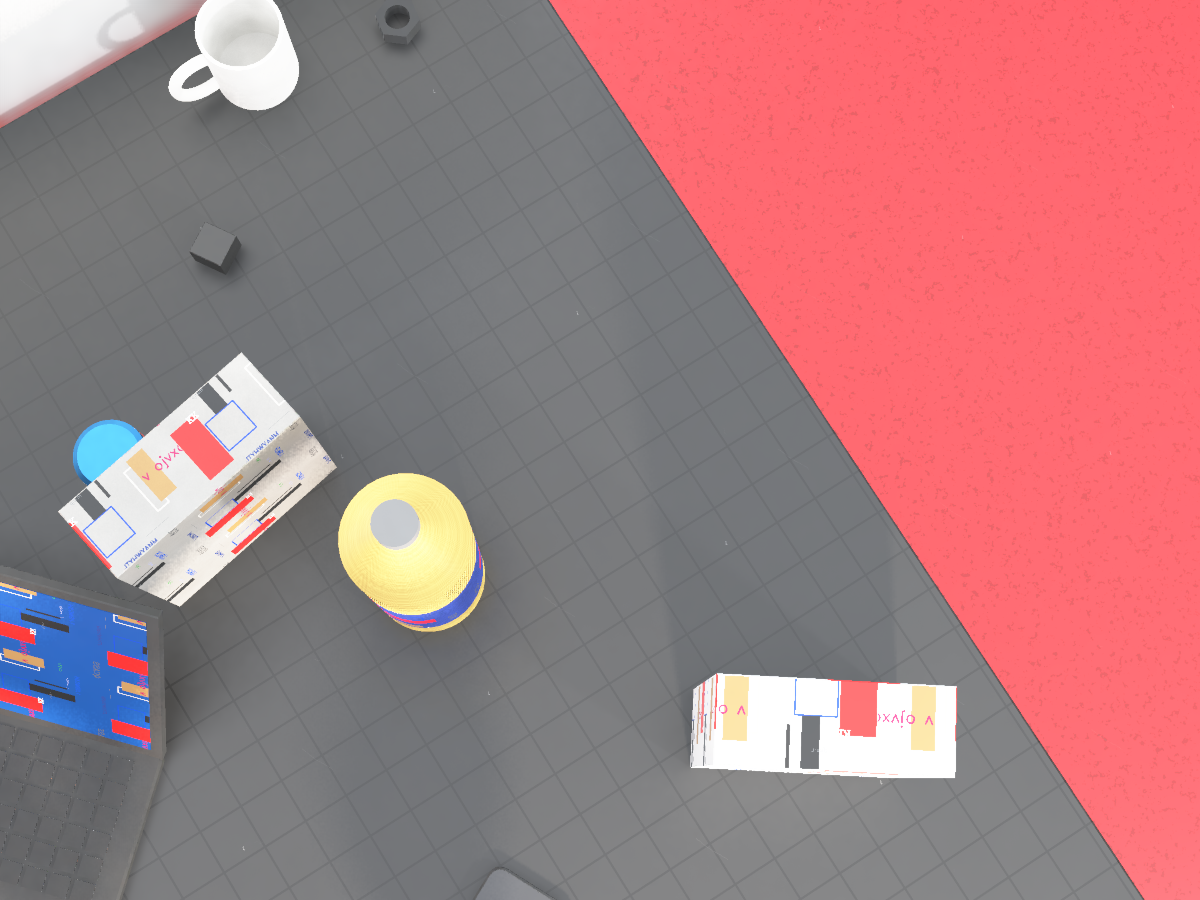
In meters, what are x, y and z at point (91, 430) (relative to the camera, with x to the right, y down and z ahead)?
(-0.366, -0.014, 1.365)

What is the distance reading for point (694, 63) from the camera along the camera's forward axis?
251.4 cm

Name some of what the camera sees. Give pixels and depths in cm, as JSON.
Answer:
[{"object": "mug", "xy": [239, 46], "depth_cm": 155.3}, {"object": "bottle", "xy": [412, 551], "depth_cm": 120.5}]

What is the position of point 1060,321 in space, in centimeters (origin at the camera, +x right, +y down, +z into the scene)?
(59.8, -16.7, 246.4)

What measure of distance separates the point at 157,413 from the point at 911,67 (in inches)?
53.48

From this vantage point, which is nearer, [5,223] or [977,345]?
[5,223]

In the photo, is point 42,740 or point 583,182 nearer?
point 42,740

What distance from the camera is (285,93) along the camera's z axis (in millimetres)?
1541

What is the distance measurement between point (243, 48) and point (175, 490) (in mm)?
449

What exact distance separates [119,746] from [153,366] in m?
0.300

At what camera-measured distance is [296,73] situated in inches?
60.80

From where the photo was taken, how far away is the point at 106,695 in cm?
139.6

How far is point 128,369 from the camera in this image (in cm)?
151.0

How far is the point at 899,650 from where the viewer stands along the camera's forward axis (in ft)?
4.867

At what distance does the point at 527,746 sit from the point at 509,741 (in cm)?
1.4

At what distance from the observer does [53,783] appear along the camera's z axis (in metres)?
1.442

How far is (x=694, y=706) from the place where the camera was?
1454 mm
